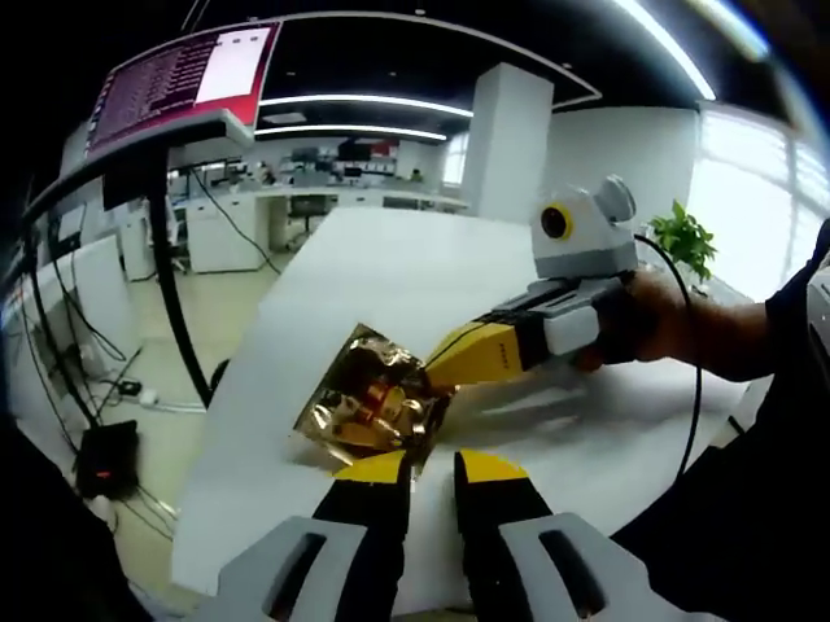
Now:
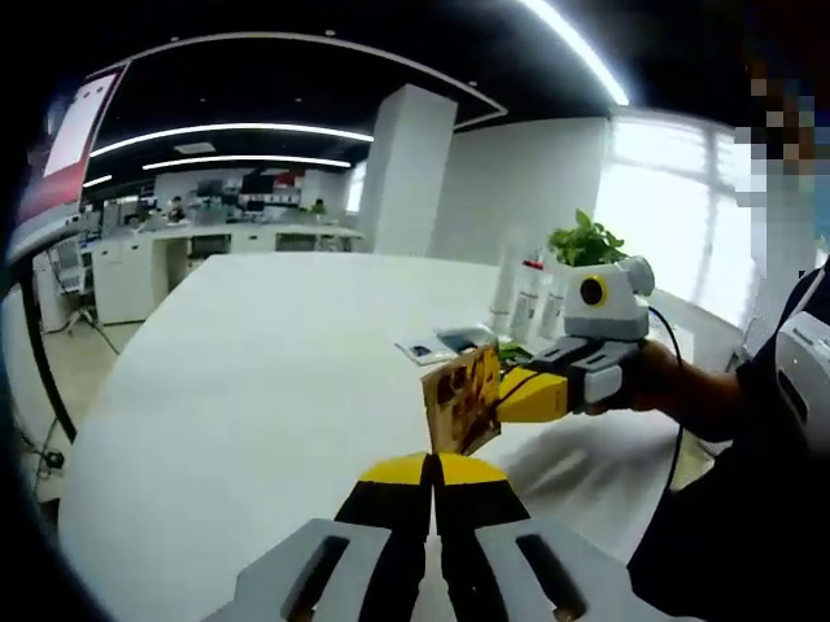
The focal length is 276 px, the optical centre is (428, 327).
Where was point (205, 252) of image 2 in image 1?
[304, 212]
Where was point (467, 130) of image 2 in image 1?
[564, 110]
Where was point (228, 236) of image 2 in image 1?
[331, 197]
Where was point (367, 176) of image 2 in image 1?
[469, 149]
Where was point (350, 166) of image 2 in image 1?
[446, 139]
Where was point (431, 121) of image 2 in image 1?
[529, 99]
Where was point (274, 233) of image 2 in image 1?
[381, 196]
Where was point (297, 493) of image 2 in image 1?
hidden
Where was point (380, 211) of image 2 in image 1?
[484, 182]
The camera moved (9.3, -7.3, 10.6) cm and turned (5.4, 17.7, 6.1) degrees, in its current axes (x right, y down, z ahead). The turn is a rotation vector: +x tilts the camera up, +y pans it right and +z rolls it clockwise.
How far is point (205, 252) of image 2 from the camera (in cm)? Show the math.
Match in image 1: (304, 212)
Lens distortion: too large to triangulate
Estimated depth ~ 215.8 cm
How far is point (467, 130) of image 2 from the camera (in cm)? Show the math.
Match in image 1: (564, 110)
Lens distortion: too large to triangulate
Estimated depth ~ 337.2 cm
